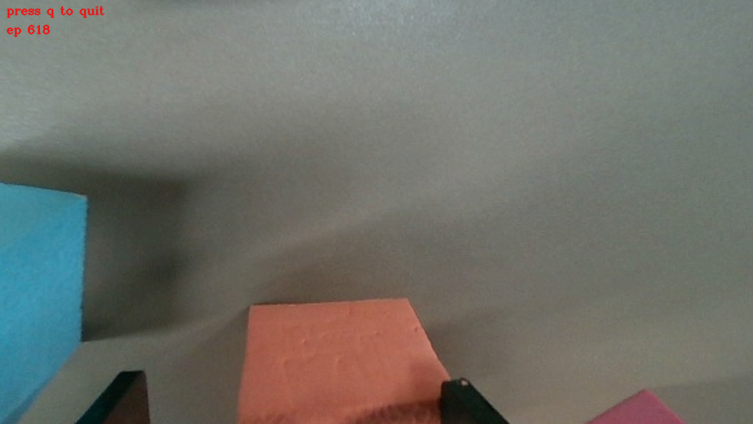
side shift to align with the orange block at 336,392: right by 1 centimeter
